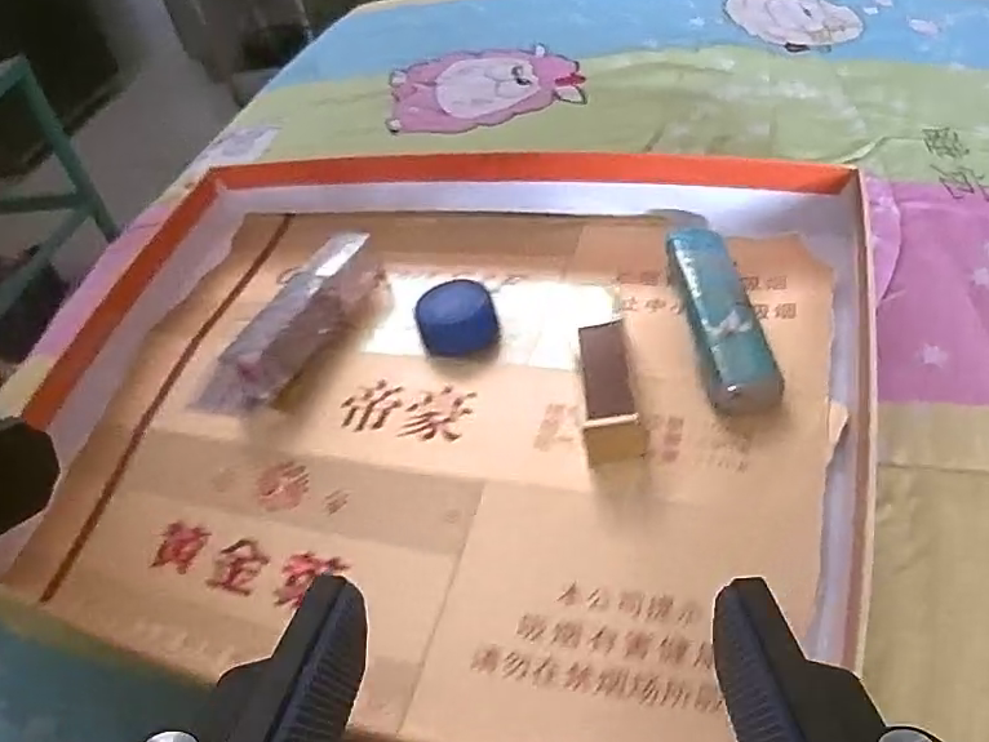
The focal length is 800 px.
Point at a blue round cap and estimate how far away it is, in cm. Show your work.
Pixel: (455, 320)
Edges: (445, 282), (469, 361)
Apparent span = sqrt((469 - 445)**2 + (361 - 282)**2) = 83 px
Physical span ~ 3.1 cm
Distance = focal length * physical span / apparent span = 800 * 3.1 / 83 = 29.9 cm
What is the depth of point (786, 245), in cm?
29.4
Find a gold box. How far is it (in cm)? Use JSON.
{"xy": [610, 395], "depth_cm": 23.5}
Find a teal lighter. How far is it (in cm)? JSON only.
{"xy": [723, 318], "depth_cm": 25.9}
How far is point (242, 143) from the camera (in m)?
0.45
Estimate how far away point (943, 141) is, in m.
0.34
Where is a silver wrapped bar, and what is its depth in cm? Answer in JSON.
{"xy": [291, 337], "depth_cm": 28.5}
